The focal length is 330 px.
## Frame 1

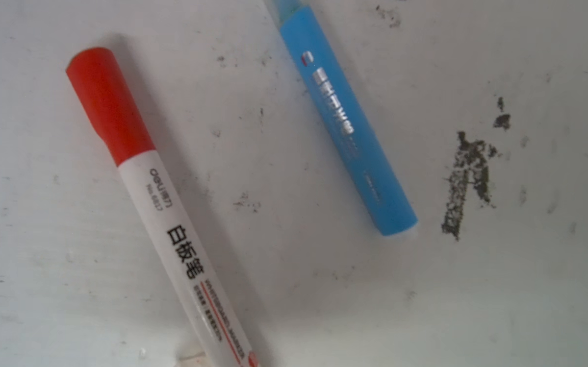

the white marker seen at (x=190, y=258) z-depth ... 117 mm
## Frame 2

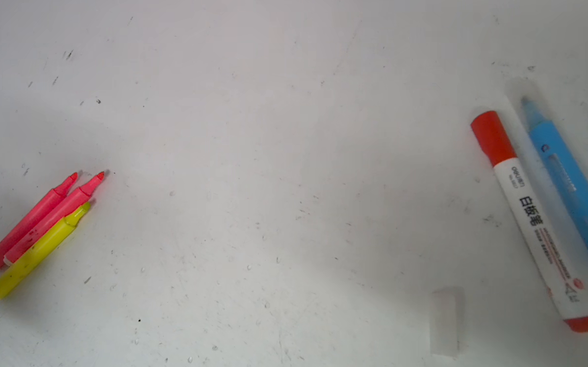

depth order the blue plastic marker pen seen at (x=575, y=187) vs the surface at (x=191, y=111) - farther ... the surface at (x=191, y=111)
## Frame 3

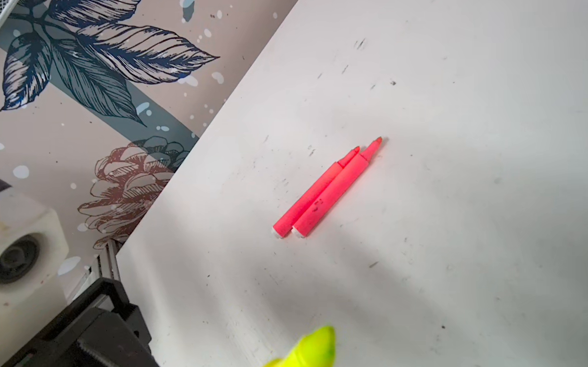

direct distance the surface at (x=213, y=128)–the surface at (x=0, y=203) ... 505 mm
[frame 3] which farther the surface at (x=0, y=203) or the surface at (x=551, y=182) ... the surface at (x=551, y=182)
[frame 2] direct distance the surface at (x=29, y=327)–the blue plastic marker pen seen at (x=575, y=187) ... 440 mm
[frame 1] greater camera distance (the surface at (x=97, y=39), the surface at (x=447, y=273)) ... the surface at (x=447, y=273)
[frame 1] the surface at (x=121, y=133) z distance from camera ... 112 mm
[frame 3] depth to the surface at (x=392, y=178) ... 318 mm
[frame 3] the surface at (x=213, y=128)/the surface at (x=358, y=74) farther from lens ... the surface at (x=213, y=128)
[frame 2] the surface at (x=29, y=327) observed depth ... 265 mm
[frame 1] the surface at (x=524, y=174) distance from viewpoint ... 178 mm
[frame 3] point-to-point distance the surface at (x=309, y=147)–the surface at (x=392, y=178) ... 121 mm
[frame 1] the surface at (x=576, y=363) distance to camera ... 179 mm
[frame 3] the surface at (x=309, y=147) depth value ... 409 mm
